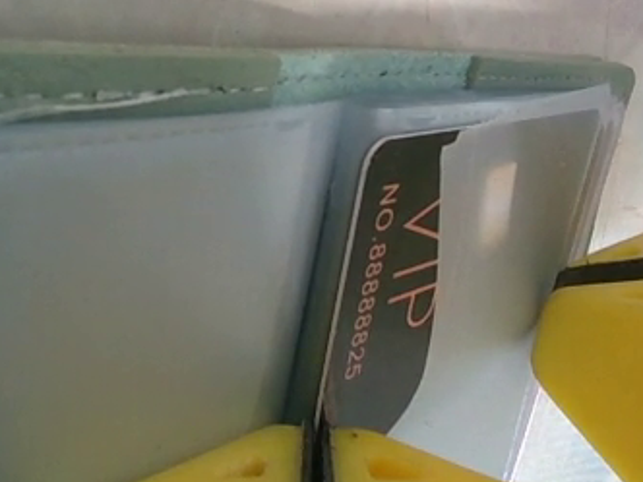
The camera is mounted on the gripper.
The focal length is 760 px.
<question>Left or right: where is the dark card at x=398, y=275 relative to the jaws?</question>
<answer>right</answer>
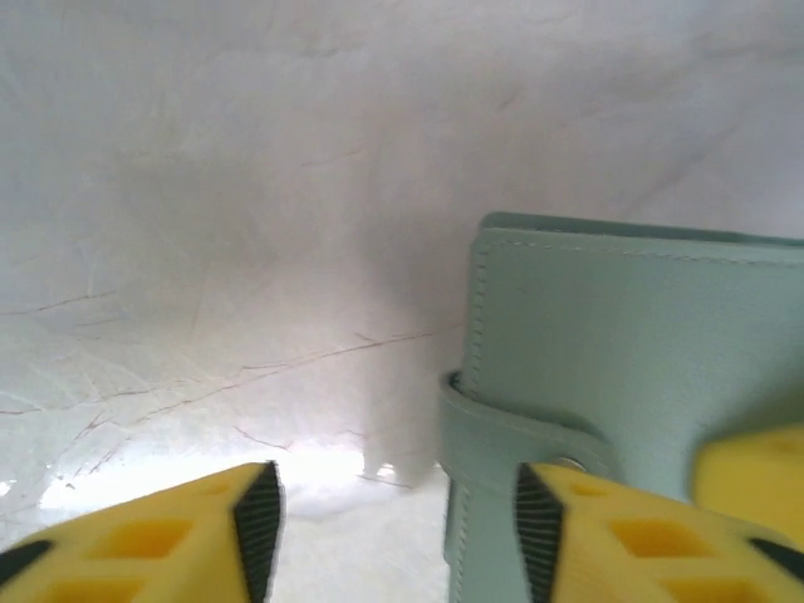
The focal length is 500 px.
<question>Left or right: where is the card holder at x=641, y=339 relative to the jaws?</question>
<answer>right</answer>
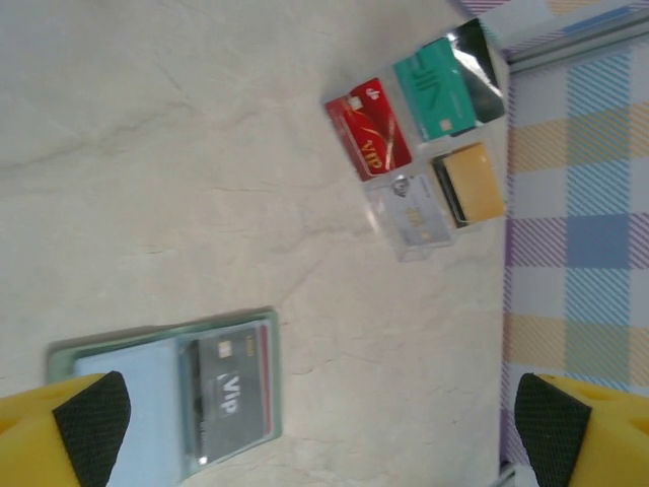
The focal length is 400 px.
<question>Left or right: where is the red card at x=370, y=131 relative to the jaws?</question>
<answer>right</answer>
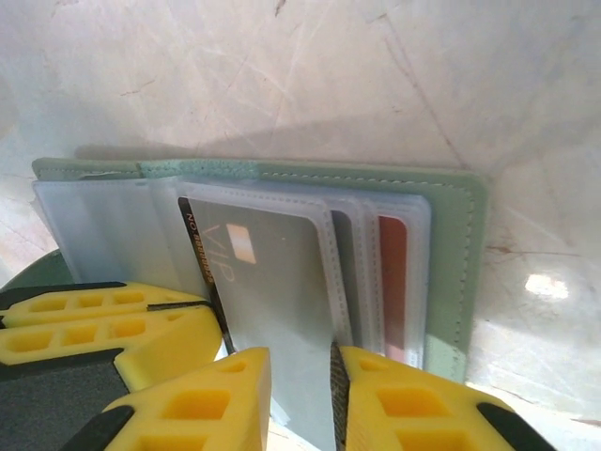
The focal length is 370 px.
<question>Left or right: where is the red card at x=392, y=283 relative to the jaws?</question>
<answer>right</answer>
